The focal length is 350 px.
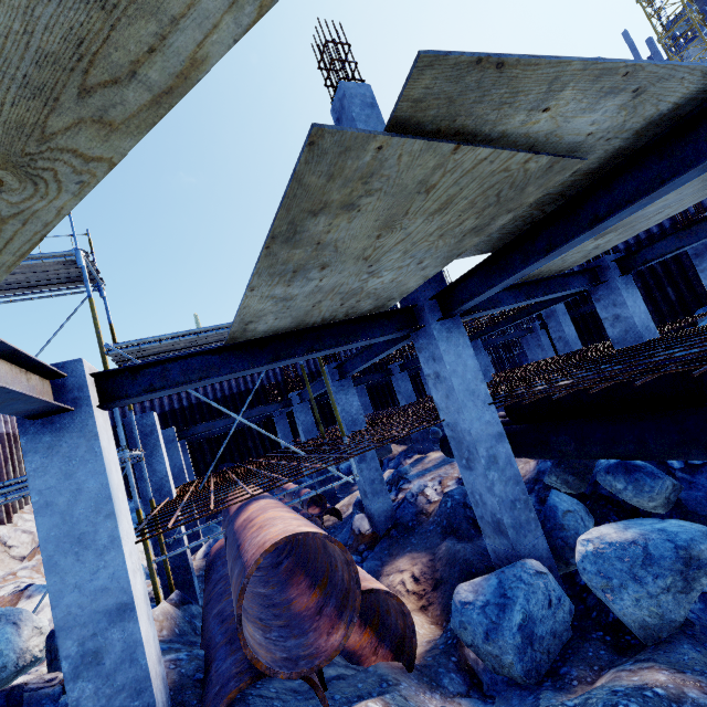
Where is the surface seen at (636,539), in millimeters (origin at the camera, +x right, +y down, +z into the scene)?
(3198, 2101, 3990)

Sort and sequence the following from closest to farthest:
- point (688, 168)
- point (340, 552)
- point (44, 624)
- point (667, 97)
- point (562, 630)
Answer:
point (667, 97)
point (688, 168)
point (340, 552)
point (562, 630)
point (44, 624)

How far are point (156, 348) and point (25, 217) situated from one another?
6.78m

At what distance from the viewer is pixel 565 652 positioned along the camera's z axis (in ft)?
13.9

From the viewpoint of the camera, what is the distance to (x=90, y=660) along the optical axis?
10.3 feet

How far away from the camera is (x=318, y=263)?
299cm

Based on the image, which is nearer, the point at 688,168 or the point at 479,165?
the point at 479,165

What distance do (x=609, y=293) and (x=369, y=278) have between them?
6.72 meters

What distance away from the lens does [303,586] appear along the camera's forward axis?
16.9ft

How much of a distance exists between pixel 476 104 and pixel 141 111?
160cm

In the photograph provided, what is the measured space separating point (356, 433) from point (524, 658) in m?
5.42

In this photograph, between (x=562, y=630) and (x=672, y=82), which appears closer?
(x=672, y=82)

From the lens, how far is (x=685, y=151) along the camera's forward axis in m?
2.70

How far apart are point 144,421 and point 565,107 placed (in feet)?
29.6

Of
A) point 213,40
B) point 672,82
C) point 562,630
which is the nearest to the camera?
point 213,40

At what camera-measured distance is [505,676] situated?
172 inches

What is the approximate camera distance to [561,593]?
4.58 metres

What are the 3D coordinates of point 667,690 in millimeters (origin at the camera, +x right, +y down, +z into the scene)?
(2461, 2642, 2768)

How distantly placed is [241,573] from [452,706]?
276 centimetres

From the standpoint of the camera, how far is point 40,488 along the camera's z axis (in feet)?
10.9

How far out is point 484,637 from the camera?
4.31 m

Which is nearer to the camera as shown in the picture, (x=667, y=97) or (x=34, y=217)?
(x=34, y=217)

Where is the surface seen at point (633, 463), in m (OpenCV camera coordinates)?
(4.48, 1.76, 5.65)
